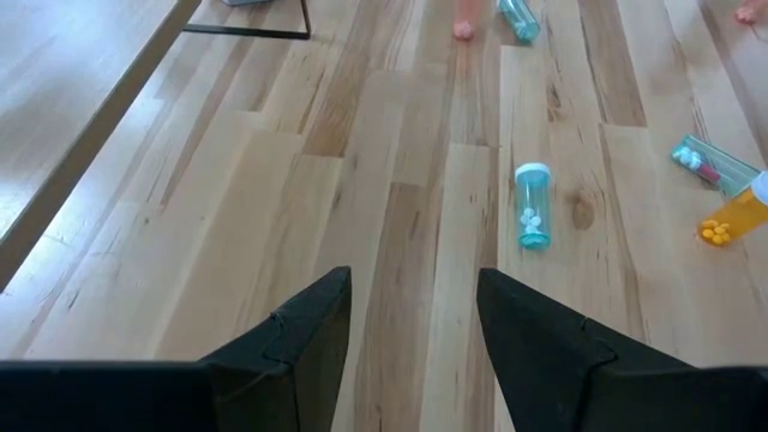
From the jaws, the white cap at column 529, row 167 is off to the right as seen in the photo.
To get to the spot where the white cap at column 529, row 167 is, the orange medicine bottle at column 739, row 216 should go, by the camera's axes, 13 centimeters left, 4 centimeters up and 3 centimeters forward.
